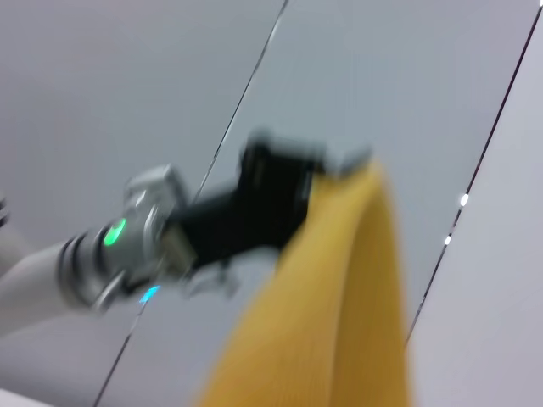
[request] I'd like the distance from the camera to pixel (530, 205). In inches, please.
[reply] Pixel (530, 205) sits about 29.5 inches away.
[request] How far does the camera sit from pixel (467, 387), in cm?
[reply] Close to 73.4 centimetres.
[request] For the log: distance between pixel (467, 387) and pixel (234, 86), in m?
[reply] I get 0.538 metres.
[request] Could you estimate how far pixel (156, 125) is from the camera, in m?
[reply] The depth is 0.699 metres.
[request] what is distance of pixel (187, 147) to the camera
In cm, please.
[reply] About 71.4 centimetres.
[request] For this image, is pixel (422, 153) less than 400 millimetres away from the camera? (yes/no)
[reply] no
